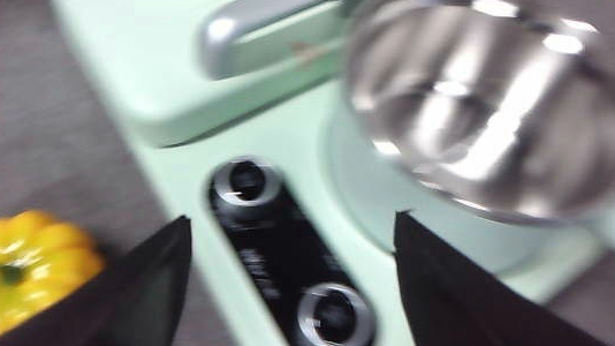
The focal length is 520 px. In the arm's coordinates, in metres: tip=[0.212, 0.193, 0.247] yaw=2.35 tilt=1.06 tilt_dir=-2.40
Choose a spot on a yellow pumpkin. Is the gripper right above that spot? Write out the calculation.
Yellow pumpkin: pixel (24, 261)
Where the gripper would land: below the picture
Offset right in the picture ≈ -0.134 m
Offset up in the picture ≈ 0.059 m
Picture right, in the arm's axes = (cos(yaw), sin(yaw)) = (cos(2.35), sin(2.35)) = (-0.703, 0.711)
Picture up, in the arm's axes = (-sin(yaw), cos(yaw)) = (-0.711, -0.703)
Move = offset right × picture right + offset up × picture up = -0.134 × (-0.703, 0.711) + 0.059 × (-0.711, -0.703) = (0.052, -0.137) m
Goal = tip + move = (0.212, 0.193) + (0.052, -0.137) = (0.264, 0.056) m
Length of the move = √(0.052² + (-0.137)²) = 0.147 m
Lined up (within 0.02 m)? 0.147 ≥ 0.02, so no
